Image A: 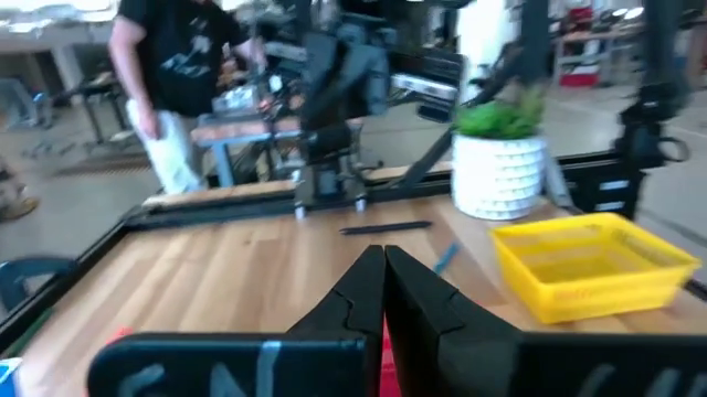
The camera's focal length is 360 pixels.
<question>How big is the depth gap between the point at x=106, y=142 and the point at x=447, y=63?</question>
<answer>approximately 467.7 centimeters</answer>
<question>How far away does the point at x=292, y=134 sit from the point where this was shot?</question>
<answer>approximately 154.5 centimeters</answer>
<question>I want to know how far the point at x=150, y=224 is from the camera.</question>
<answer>approximately 62.9 centimeters</answer>
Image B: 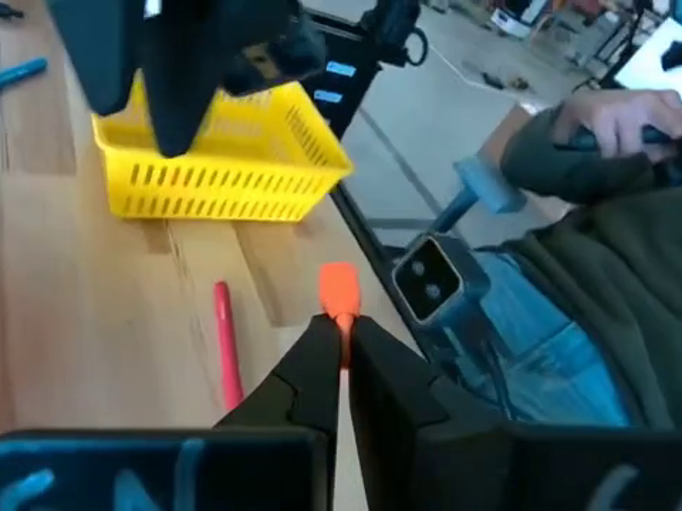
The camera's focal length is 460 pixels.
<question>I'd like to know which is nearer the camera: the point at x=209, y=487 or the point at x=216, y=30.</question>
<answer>the point at x=209, y=487</answer>
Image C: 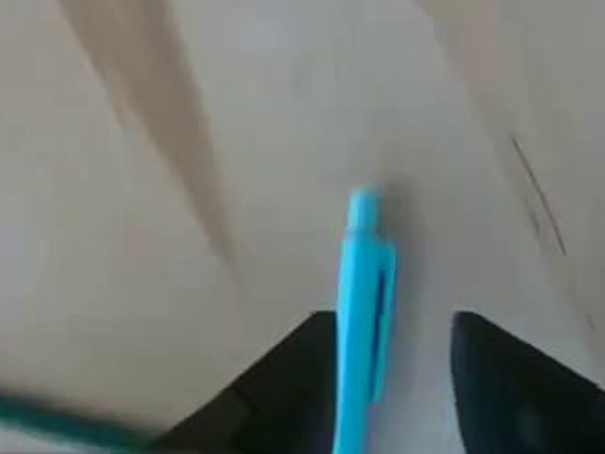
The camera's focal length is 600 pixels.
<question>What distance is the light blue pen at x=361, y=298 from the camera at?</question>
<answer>approximately 13.9 centimeters</answer>
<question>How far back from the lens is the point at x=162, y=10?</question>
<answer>approximately 15.3 centimeters</answer>
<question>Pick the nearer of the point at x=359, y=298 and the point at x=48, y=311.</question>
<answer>the point at x=359, y=298</answer>
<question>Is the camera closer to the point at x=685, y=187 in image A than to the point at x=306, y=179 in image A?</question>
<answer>nope</answer>
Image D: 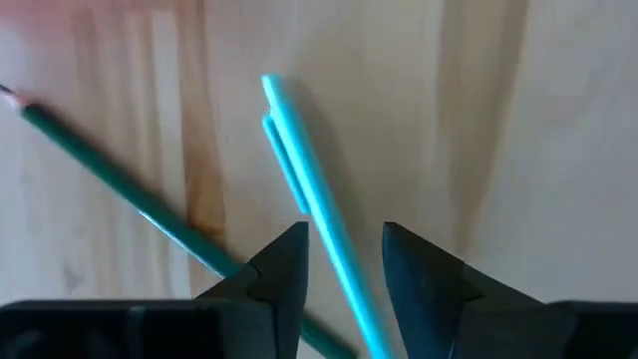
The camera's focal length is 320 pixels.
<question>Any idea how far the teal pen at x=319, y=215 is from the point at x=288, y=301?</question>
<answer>approximately 5.3 centimeters</answer>
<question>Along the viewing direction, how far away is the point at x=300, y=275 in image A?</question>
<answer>approximately 45.9 centimeters</answer>
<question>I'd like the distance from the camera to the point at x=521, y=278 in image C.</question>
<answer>approximately 13.9 centimeters</answer>
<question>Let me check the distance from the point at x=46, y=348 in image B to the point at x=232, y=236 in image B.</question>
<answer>approximately 12.7 centimeters</answer>
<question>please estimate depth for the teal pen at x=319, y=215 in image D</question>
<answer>approximately 11.9 centimeters</answer>
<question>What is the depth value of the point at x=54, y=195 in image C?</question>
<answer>approximately 16.0 centimeters</answer>
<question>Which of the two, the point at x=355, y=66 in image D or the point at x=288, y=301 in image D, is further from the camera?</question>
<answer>the point at x=355, y=66 in image D</answer>
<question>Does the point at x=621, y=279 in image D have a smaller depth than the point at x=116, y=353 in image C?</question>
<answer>yep</answer>
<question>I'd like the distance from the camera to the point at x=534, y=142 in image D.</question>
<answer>approximately 11.4 centimeters</answer>
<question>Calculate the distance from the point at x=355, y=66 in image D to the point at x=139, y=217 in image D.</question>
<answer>approximately 10.0 centimeters</answer>
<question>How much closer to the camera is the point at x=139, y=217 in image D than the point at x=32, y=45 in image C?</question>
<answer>3.4 centimeters</answer>
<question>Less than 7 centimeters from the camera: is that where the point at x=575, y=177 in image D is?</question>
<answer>nope</answer>
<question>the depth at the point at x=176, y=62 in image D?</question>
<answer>approximately 11.6 centimeters</answer>
